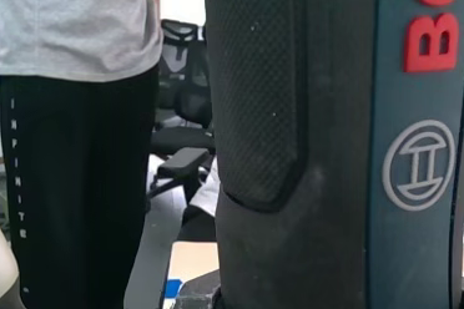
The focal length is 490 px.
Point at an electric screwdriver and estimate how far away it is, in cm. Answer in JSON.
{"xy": [347, 35], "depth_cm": 5.4}
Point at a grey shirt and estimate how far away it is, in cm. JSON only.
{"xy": [72, 6], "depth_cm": 89.8}
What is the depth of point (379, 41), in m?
0.054
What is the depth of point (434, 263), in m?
0.066
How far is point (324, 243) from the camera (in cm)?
6.1
